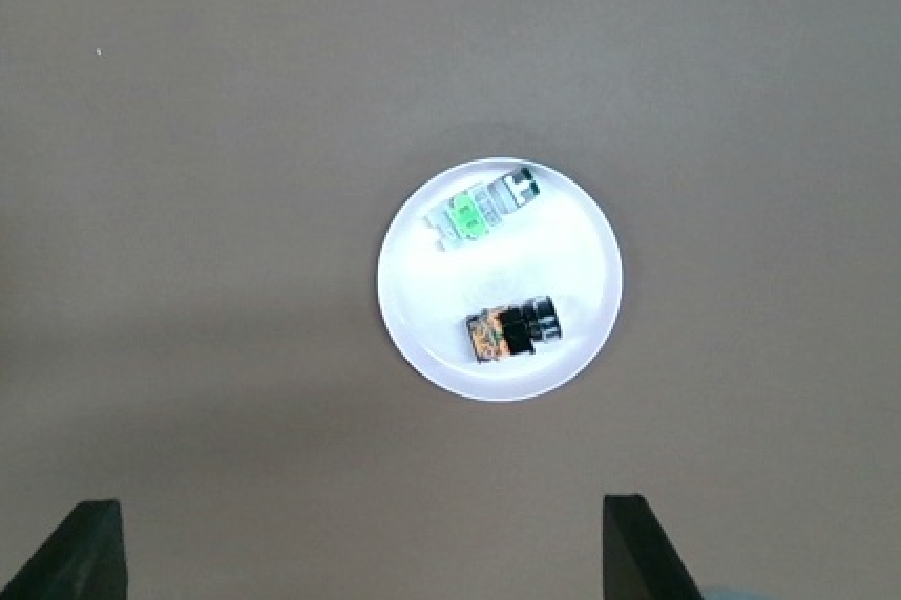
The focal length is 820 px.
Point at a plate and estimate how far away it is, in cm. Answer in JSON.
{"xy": [553, 246], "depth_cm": 62.5}
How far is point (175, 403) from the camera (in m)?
0.633
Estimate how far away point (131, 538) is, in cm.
63.9
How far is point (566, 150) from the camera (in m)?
0.622
